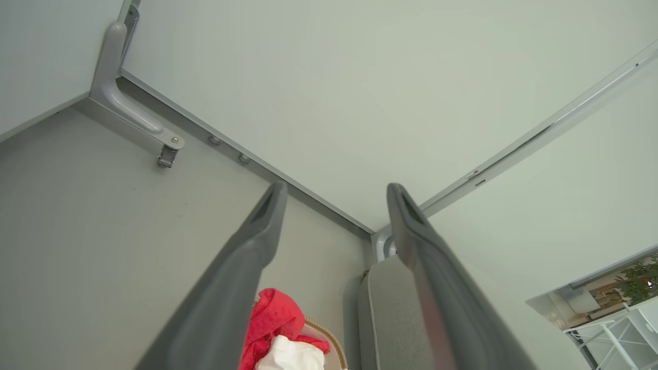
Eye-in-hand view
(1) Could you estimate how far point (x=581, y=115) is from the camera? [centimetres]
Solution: Approx. 68.8 cm.
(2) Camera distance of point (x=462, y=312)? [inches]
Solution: Approx. 2.5 in.
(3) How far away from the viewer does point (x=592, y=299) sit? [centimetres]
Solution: Approx. 289.1 cm.
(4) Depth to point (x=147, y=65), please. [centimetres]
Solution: Approx. 63.2 cm.
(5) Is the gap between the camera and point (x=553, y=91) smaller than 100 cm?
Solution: Yes.
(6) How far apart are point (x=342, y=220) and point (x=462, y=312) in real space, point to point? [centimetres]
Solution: Approx. 102.0 cm.
